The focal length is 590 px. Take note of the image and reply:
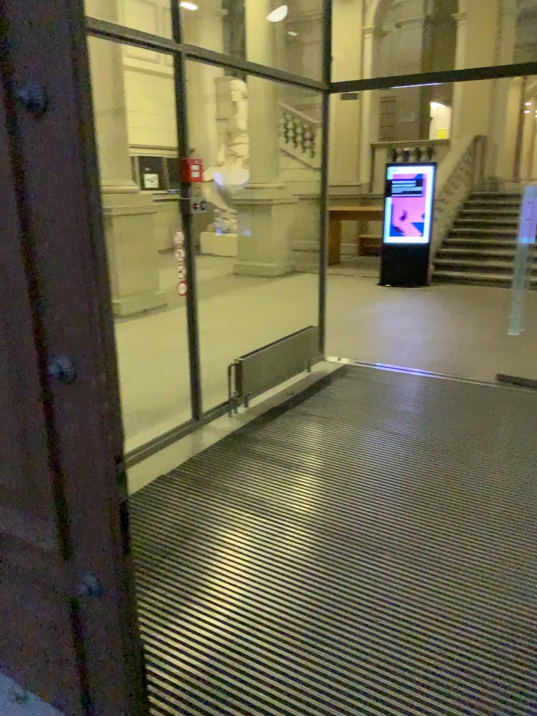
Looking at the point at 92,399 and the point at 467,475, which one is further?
the point at 467,475

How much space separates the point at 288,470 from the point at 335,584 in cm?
104

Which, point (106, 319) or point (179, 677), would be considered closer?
point (106, 319)

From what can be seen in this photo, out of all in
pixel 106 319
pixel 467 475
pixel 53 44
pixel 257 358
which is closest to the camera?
pixel 53 44

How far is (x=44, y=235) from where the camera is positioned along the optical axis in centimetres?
117

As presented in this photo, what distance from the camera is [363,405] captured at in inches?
171

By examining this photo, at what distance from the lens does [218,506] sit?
3.03 m

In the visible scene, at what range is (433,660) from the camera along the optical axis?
204cm

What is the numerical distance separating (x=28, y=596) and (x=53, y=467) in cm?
44

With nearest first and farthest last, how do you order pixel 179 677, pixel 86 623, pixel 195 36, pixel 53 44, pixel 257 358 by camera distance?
pixel 53 44 < pixel 86 623 < pixel 179 677 < pixel 195 36 < pixel 257 358

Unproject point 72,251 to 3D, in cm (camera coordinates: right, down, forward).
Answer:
(-37, -19, 112)

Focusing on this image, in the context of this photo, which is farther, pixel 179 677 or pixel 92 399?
pixel 179 677

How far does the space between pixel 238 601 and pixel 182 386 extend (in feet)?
8.36

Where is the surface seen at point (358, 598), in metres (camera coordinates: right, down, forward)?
(0.36, 0.98, 2.34)

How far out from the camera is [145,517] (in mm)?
2918

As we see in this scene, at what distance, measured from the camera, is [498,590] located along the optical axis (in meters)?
2.38

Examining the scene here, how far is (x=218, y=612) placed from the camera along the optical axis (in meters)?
2.28

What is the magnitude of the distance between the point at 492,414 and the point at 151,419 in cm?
237

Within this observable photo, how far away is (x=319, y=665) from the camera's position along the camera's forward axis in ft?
6.63

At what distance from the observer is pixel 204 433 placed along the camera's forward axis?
3.90 meters

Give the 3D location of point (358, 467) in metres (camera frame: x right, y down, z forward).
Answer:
(0.52, 0.67, 3.42)

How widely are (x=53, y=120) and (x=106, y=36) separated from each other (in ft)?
7.61

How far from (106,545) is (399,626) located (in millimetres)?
1356
